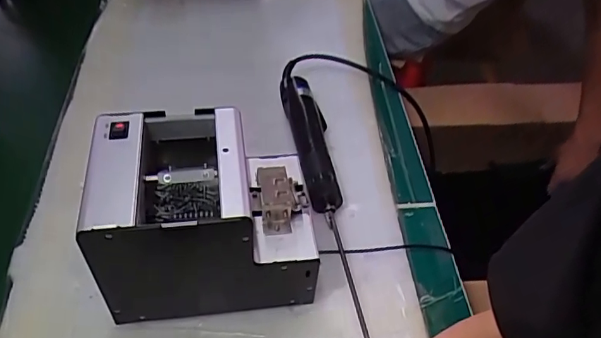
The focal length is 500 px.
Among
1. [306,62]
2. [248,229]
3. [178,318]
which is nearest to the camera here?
[248,229]

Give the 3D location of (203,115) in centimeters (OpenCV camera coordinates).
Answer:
(-8.4, -4.6, 43.2)

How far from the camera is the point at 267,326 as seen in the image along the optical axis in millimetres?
452

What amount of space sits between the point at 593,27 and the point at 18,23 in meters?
1.08

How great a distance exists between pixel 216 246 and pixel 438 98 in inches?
38.93

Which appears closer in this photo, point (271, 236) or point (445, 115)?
point (271, 236)

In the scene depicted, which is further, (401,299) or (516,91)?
(516,91)

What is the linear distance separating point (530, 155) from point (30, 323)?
1.07 meters

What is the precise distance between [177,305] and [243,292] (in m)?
0.06

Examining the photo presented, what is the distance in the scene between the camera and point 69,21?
87.3 centimetres

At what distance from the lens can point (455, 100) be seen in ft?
4.10

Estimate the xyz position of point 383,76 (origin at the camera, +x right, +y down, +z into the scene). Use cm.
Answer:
(11.7, -13.0, 71.1)

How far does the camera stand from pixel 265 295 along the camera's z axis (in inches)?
17.28

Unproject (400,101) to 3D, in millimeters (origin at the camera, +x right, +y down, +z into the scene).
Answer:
(136, -92, 689)

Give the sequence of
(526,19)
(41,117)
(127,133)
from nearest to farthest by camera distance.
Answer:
(127,133), (41,117), (526,19)

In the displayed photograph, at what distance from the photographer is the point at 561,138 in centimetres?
113.3

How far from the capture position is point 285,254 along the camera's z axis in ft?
1.36

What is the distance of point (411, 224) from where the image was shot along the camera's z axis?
1.783ft

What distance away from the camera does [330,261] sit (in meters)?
0.50

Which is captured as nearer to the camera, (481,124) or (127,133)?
(127,133)

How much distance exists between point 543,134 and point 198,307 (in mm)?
982

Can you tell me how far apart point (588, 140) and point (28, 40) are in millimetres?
1102

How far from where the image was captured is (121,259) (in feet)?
1.21
